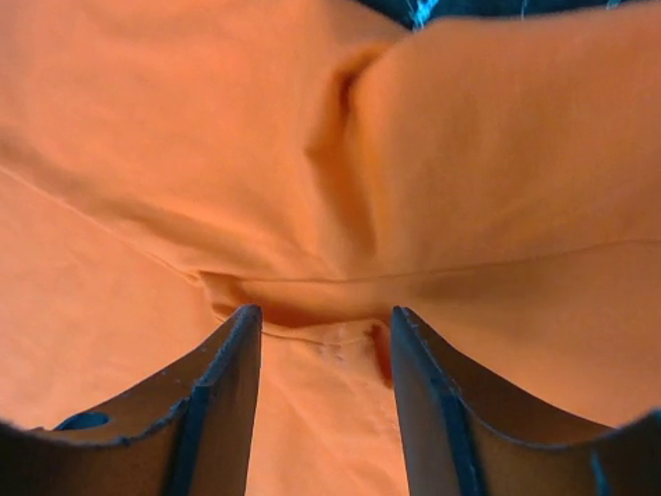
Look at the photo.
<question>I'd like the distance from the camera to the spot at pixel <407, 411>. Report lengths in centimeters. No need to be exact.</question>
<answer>about 12 centimeters</answer>
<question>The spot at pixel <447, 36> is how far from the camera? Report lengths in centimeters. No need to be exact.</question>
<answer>about 14 centimeters</answer>
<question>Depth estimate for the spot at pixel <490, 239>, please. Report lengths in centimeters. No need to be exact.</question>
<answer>about 15 centimeters</answer>
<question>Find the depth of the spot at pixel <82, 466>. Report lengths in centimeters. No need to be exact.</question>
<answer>about 5 centimeters</answer>
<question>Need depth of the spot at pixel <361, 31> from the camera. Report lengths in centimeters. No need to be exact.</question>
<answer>about 15 centimeters</answer>
